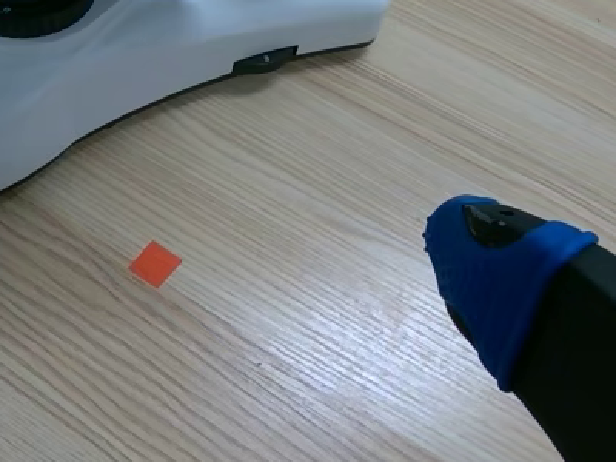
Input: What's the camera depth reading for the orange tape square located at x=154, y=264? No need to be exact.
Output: 30 cm
